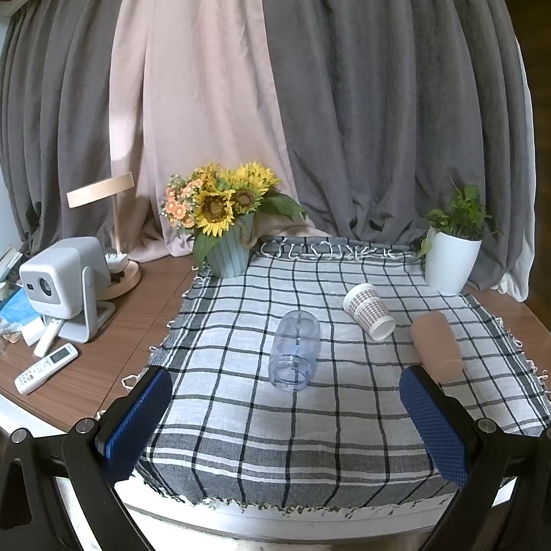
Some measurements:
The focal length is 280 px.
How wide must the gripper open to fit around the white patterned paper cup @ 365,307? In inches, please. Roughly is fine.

Approx. 2 inches

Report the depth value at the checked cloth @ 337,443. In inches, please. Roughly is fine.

Approx. 12 inches

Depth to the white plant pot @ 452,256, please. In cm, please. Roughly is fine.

Approx. 56 centimetres

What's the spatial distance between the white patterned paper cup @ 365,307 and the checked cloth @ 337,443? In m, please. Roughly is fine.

Approx. 0.25 metres

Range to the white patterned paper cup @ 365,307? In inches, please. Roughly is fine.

Approx. 19 inches

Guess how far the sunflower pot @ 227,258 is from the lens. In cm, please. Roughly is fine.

Approx. 65 centimetres

